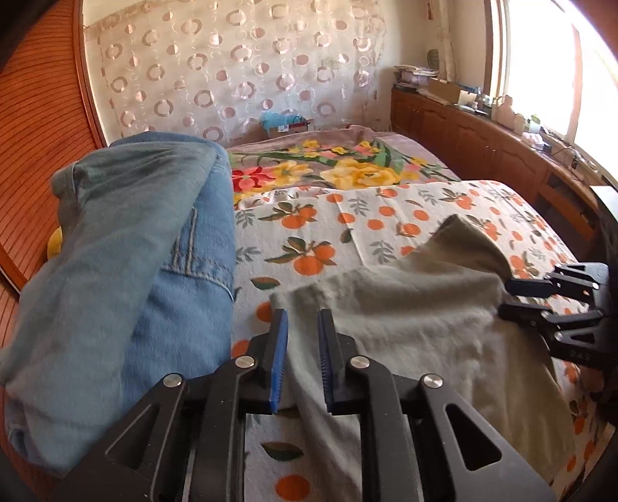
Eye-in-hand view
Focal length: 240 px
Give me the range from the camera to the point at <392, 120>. 180.3cm
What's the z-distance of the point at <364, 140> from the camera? 112.2cm
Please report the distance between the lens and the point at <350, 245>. 23.0cm
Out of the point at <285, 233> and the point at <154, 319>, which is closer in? the point at <154, 319>
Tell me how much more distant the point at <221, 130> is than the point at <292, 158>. 62.5cm
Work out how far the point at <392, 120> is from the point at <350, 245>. 215.5cm
